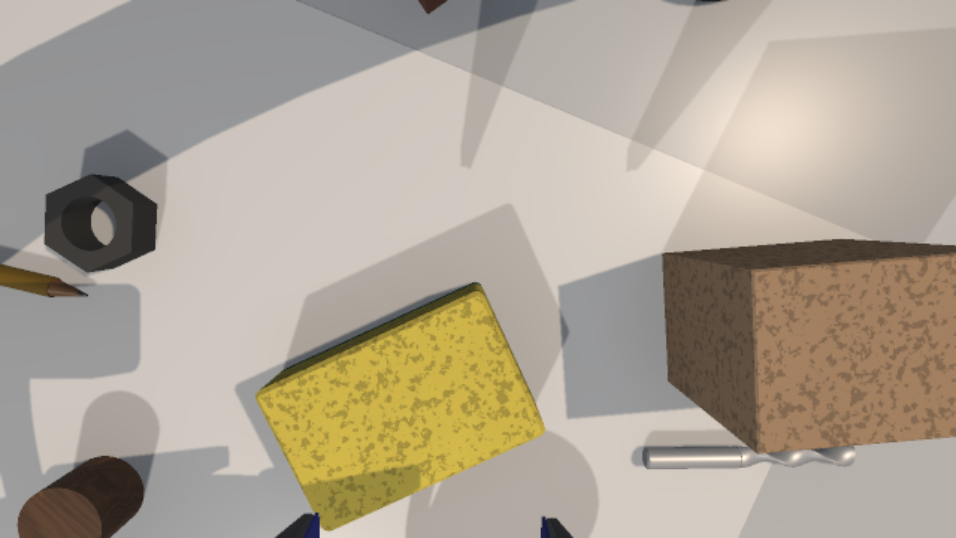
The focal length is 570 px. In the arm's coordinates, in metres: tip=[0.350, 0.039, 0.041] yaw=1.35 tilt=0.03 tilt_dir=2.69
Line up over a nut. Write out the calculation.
Nut: pixel (78, 230)
Where the gripper would land: (440, 435)
Offset right in the picture ≈ -0.172 m
Offset up in the picture ≈ 0.083 m
Picture right, in the arm's axes = (cos(yaw), sin(yaw)) = (cos(1.35), sin(1.35)) = (0.219, 0.976)
Picture up, in the arm's axes = (-sin(yaw), cos(yaw)) = (-0.976, 0.219)
Move = offset right * picture right + offset up * picture up = -0.172 * (0.219, 0.976) + 0.083 * (-0.976, 0.219) = (-0.119, -0.150) m
Goal = tip + move = (0.350, 0.039) + (-0.119, -0.150) = (0.231, -0.111) m
Length of the move = sqrt((-0.119)^2 + (-0.150)^2) = 0.191 m
Already lined up (within 0.02 m)? 0.191 >= 0.02, so no
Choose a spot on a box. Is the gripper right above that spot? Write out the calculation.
Box: pixel (816, 341)
Where the gripper would land: (440, 435)
Offset right in the picture ≈ 0.130 m
Offset up in the picture ≈ 0.057 m
Picture right, in the arm's axes = (cos(yaw), sin(yaw)) = (cos(1.35), sin(1.35)) = (0.219, 0.976)
Picture up, in the arm's axes = (-sin(yaw), cos(yaw)) = (-0.976, 0.219)
Move = offset right * picture right + offset up * picture up = 0.130 * (0.219, 0.976) + 0.057 * (-0.976, 0.219) = (-0.027, 0.139) m
Goal = tip + move = (0.350, 0.039) + (-0.027, 0.139) = (0.323, 0.178) m
Length of the move = sqrt((-0.027)^2 + 0.139^2) = 0.142 m
Lined up (within 0.02 m)? 0.142 >= 0.02, so no
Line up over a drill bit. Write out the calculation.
Drill bit: pixel (738, 458)
Where the gripper would land: (440, 435)
Offset right in the picture ≈ 0.147 m
Offset up in the picture ≈ -0.019 m
Picture right, in the arm's axes = (cos(yaw), sin(yaw)) = (cos(1.35), sin(1.35)) = (0.219, 0.976)
Picture up, in the arm's axes = (-sin(yaw), cos(yaw)) = (-0.976, 0.219)
Move = offset right * picture right + offset up * picture up = 0.147 * (0.219, 0.976) + (-0.019) * (-0.976, 0.219) = (0.051, 0.139) m
Goal = tip + move = (0.350, 0.039) + (0.051, 0.139) = (0.401, 0.178) m
Length of the move = sqrt(0.051^2 + 0.139^2) = 0.148 m
Already lined up (within 0.02 m)? 0.148 >= 0.02, so no
